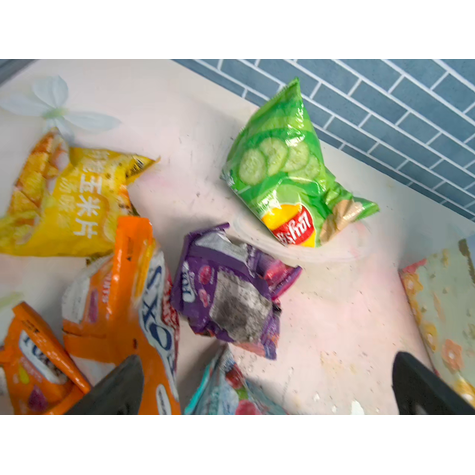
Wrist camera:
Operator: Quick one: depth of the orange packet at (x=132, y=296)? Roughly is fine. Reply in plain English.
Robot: Looks like 0.14 m.
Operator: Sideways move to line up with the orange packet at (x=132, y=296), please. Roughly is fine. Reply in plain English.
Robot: For the orange packet at (x=132, y=296): 0.07 m to the left.
